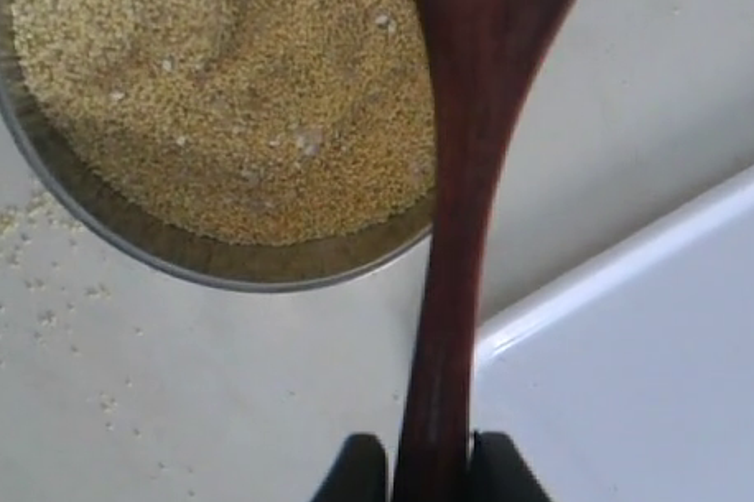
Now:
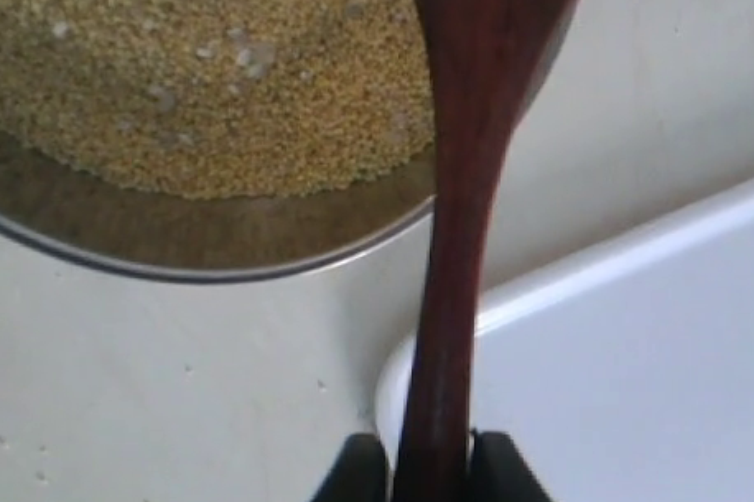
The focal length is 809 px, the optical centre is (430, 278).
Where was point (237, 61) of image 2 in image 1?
[297, 145]
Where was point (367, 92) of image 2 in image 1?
[389, 151]
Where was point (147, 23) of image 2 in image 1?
[235, 129]
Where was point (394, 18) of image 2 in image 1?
[399, 98]
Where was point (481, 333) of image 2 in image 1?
[519, 339]
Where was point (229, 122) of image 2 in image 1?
[297, 189]
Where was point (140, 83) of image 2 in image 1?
[235, 169]
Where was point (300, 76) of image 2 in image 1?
[341, 149]
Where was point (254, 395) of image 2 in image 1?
[344, 409]
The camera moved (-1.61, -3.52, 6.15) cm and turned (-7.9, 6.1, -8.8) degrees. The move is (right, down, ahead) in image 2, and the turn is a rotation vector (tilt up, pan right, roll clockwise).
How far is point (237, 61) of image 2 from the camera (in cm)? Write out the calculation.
In image 1: (297, 145)
Lens distortion: small
With the camera's turn undone = (297, 145) rotated by (7.9, -6.1, 8.8) degrees = (233, -4)
Shift in y = -4 − 61 = -65 px
Pixels from centre = -4 − 278 = -282 px
Depth = (focal length × move down − pixels from centre × move ahead) ÷ shift = (809 × (-3.52) − (-282) × 6.15) ÷ (-65) = (-2847.68 − (-1734.3)) ÷ (-65) = -1113.38 ÷ (-65) = 17.1 cm
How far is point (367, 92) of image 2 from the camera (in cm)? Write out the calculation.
In image 1: (389, 151)
Lens distortion: small
With the camera's turn undone = (389, 151) rotated by (7.9, -6.1, 8.8) degrees = (329, 20)
Shift in y = 20 − 92 = -72 px
Pixels from centre = 20 − 278 = -258 px
Depth = (focal length × move down − pixels from centre × move ahead) ÷ shift = (809 × (-3.52) − (-258) × 6.15) ÷ (-72) = (-2847.68 − (-1586.7)) ÷ (-72) = -1260.98 ÷ (-72) = 17.5 cm
